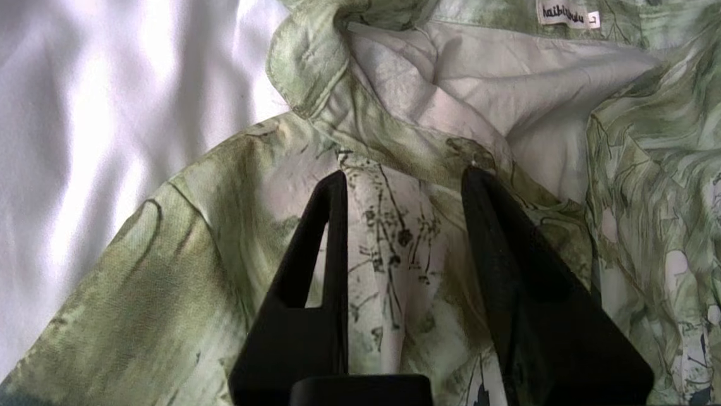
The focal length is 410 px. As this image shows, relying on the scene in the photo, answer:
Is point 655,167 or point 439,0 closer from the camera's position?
point 439,0

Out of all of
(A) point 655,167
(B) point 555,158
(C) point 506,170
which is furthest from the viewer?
(A) point 655,167

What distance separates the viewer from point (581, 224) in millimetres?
239

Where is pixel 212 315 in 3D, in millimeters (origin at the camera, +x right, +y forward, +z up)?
(-59, 163, -45)

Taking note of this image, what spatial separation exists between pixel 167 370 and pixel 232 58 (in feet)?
0.41

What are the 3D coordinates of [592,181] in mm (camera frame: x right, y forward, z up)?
(161, 280, 15)

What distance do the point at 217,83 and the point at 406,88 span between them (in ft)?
0.27

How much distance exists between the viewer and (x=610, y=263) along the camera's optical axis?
25.7 centimetres

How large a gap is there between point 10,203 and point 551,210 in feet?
0.81

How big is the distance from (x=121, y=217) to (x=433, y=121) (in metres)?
0.14

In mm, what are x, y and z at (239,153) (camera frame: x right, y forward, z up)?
(-49, 165, 20)

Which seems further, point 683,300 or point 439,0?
point 683,300

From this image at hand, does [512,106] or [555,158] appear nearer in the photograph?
[512,106]

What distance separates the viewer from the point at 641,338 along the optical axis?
29.1cm

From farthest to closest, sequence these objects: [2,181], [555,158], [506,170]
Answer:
[555,158] > [506,170] > [2,181]

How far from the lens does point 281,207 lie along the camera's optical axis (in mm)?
177

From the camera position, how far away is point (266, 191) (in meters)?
0.17

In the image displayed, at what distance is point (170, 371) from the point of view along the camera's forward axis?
15.4cm

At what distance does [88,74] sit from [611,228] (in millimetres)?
320

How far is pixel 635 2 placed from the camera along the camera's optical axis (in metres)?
0.29

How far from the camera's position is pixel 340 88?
0.17 meters

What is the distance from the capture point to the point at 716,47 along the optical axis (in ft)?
0.85

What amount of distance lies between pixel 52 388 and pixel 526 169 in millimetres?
239
